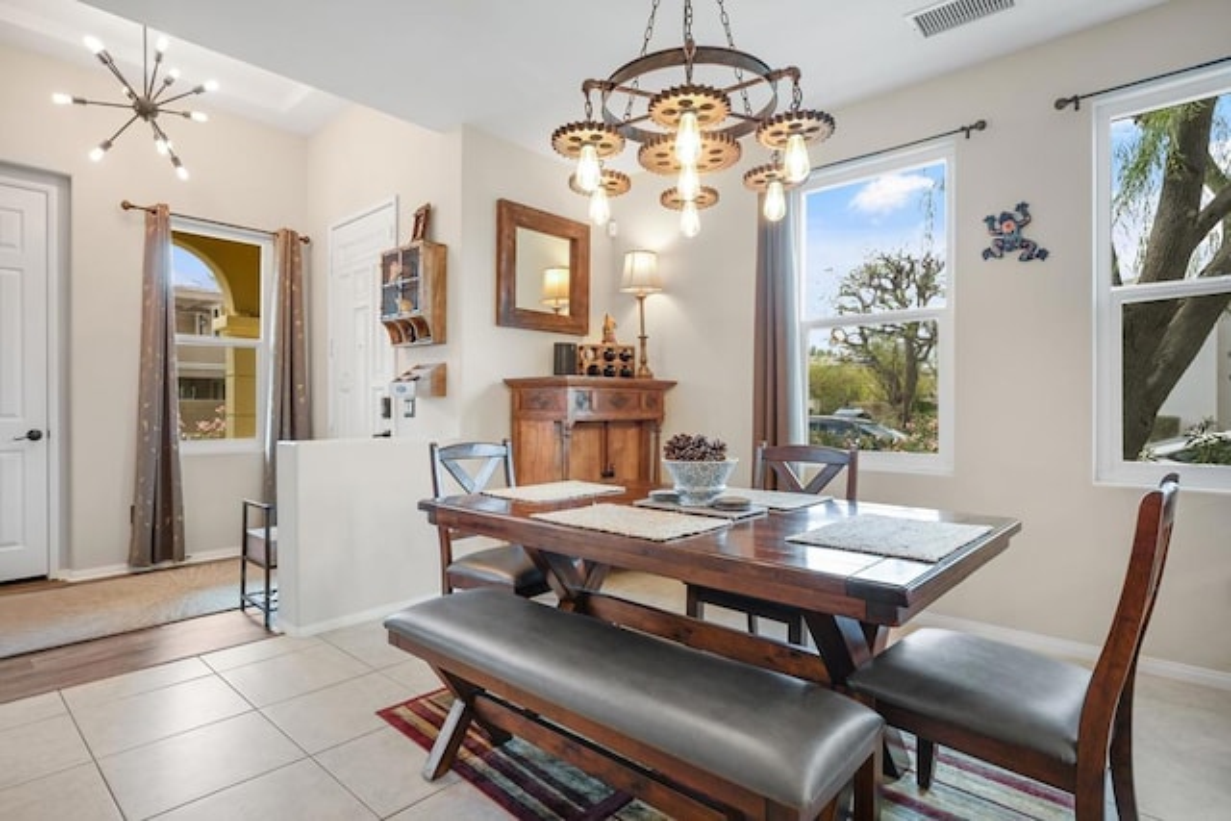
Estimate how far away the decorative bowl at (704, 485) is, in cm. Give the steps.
Edge pixels: (663, 464), (737, 462)
Actual size ≈ 24.5 cm
Apparent size = √((737 - 663)² + (464 - 462)²) = 74 px
Focal length ≈ 640 px
Distance from the camera = focal length × actual size / apparent size = 640 × 24.5 / 74 = 211.9 cm
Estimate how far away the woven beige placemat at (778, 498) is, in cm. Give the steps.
Edge pixels: (724, 494), (824, 502)
Actual size ≈ 36.5 cm
Apparent size = √((824 - 724)² + (502 - 494)²) = 100 px
Distance from the camera = focal length × actual size / apparent size = 640 × 36.5 / 100 = 233.6 cm
